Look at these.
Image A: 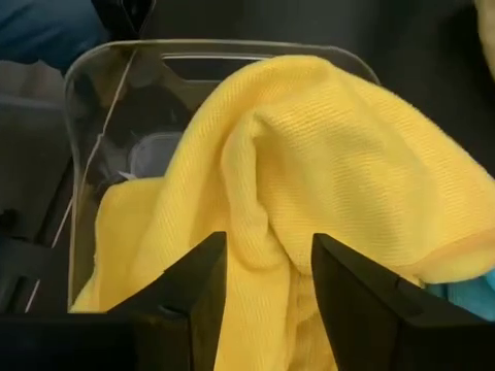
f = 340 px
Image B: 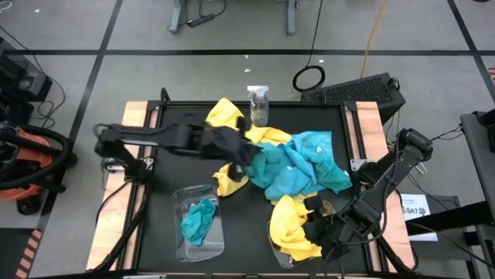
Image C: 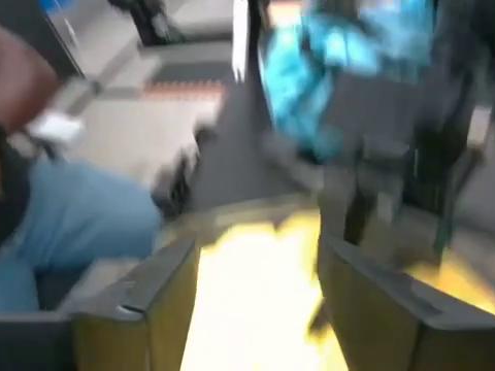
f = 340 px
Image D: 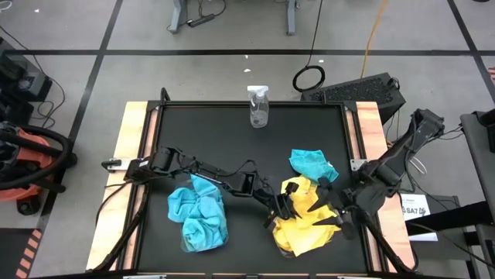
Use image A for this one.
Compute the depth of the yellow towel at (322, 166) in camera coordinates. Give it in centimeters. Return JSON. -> {"value_cm": 15.8}
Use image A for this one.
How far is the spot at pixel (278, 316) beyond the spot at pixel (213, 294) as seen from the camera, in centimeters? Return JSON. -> {"value_cm": 9.6}
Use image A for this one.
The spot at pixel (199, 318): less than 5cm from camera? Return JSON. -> {"value": false}
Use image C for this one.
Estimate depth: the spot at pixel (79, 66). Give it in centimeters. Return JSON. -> {"value_cm": 263.8}
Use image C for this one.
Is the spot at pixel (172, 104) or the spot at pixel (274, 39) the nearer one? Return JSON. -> {"value": "spot at pixel (274, 39)"}
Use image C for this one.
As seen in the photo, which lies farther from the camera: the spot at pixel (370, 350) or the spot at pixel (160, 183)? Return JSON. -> {"value": "spot at pixel (160, 183)"}
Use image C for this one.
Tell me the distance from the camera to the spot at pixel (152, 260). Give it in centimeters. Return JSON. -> {"value_cm": 7.9}
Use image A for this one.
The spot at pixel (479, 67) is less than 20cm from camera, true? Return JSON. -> {"value": false}
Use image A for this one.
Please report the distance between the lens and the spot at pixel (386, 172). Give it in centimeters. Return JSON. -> {"value_cm": 15.8}
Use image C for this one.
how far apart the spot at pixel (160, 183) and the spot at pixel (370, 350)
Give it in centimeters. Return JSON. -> {"value_cm": 35.7}
